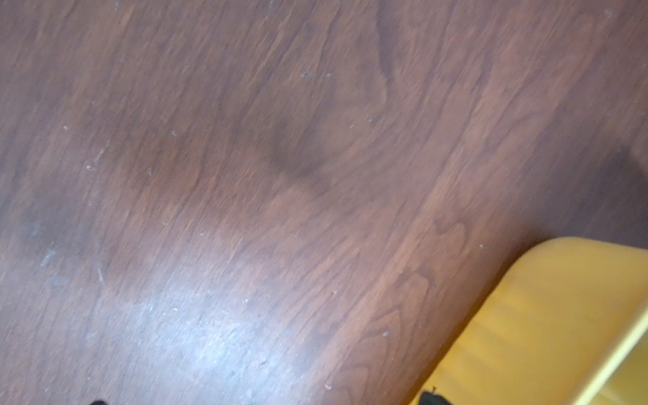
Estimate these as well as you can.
distance camera the spot at pixel 161,351
Answer in cm. No need to be exact. That's 13 cm.
distance camera the spot at pixel 617,66
Answer in cm. No need to be exact. That's 20 cm.
distance camera the spot at pixel 335,83
Answer in cm. No need to be exact. That's 14 cm.
distance camera the spot at pixel 346,163
Answer in cm. No need to be exact. That's 15 cm.
distance camera the spot at pixel 448,25
Answer in cm. No need to be exact. That's 15 cm.
